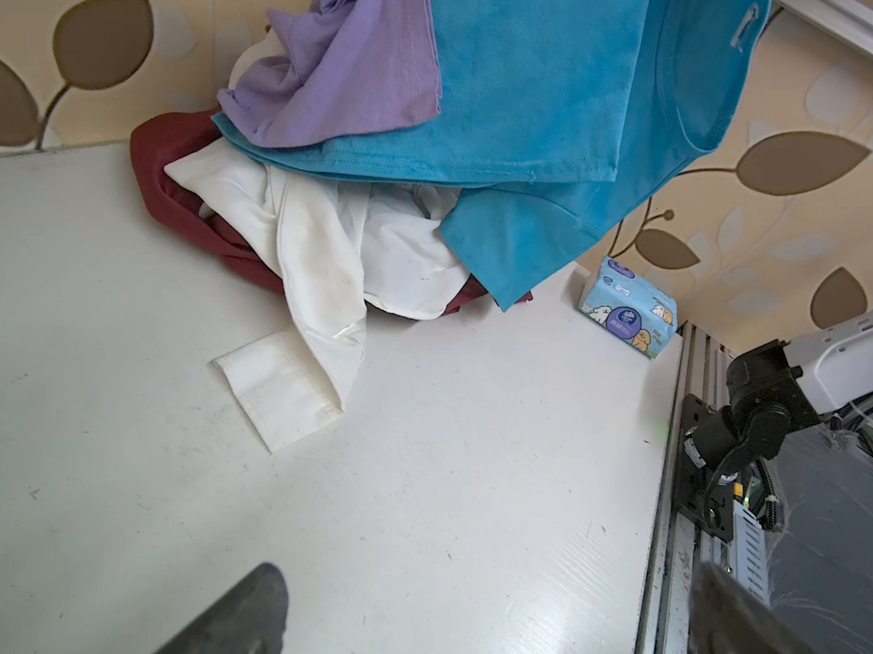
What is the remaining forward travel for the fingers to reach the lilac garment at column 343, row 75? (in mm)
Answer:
331mm from the fingertips.
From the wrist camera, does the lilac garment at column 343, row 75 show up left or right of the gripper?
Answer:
Easy: left.
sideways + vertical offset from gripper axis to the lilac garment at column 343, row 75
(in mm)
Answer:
Move 114mm left and 130mm up.
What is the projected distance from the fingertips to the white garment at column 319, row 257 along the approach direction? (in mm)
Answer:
That'd be 306mm.
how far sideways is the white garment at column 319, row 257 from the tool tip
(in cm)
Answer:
Roughly 15.0cm left for the white garment at column 319, row 257.
